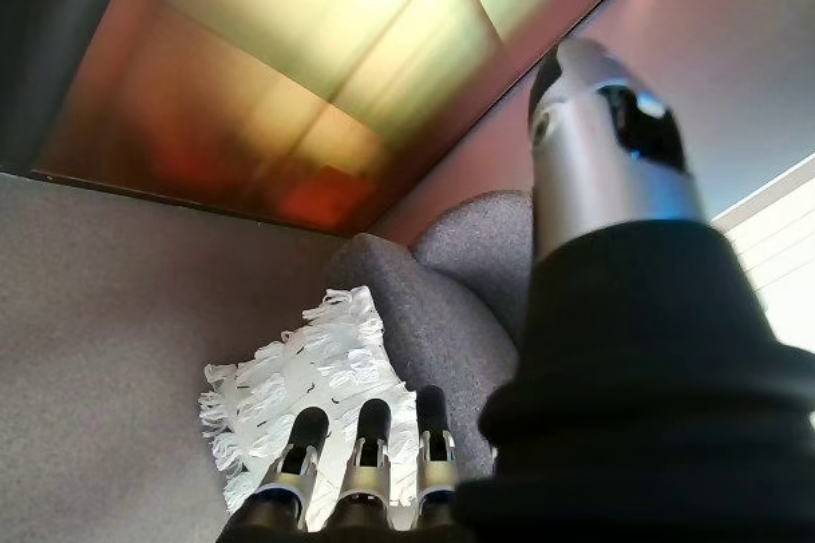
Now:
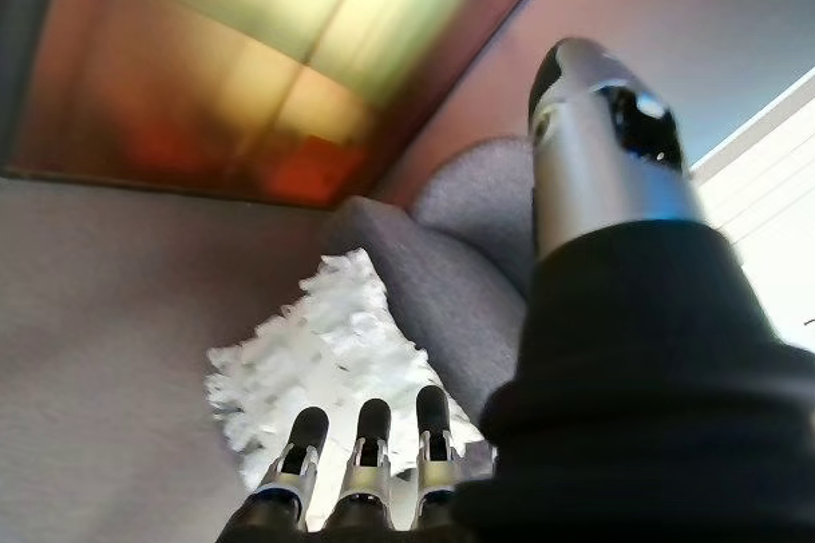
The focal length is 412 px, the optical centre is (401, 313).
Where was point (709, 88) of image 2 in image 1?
[705, 166]
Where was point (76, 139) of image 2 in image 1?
[104, 150]
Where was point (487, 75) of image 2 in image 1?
[499, 127]
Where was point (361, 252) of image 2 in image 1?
[364, 289]
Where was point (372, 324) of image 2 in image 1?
[367, 360]
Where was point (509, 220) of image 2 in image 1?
[507, 268]
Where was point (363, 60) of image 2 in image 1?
[385, 103]
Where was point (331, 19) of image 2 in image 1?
[359, 64]
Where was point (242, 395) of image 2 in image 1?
[234, 415]
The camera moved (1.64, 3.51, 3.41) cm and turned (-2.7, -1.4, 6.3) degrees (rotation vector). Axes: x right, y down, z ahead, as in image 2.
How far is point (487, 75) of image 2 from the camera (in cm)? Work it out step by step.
In image 1: (499, 127)
Lens distortion: small
With the camera's turn undone = (499, 127) rotated by (2.7, 1.4, -6.3) degrees = (489, 91)
Disparity in y = 91 - 75 = 16 px
Pixels from centre = 91 - 313 = -222 px
Depth = (focal length * move down - pixels from centre * move ahead) / disparity = (412 * 3.51 - (-222) * 3.41) / 16 = (1446.12 - (-757.02)) / 16 = 2203.14 / 16 = 137.7 cm
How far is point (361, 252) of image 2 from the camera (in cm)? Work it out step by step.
In image 1: (364, 289)
Lens distortion: small
With the camera's turn undone = (364, 289) rotated by (2.7, 1.4, -6.3) degrees = (371, 273)
Disparity in y = 273 - 252 = 21 px
Pixels from centre = 273 - 313 = -40 px
Depth = (focal length * move down - pixels from centre * move ahead) / disparity = (412 * 3.51 - (-40) * 3.41) / 21 = (1446.12 - (-136.4)) / 21 = 1582.52 / 21 = 75.4 cm
